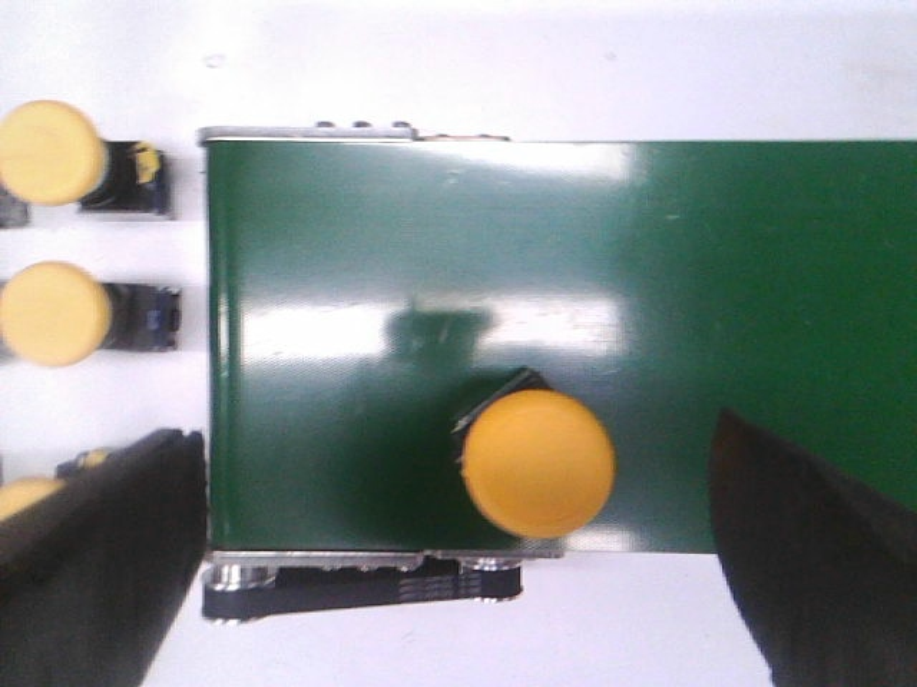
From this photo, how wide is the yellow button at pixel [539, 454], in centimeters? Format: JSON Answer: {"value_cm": 4}
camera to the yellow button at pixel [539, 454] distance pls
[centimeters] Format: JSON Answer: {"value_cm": 17}
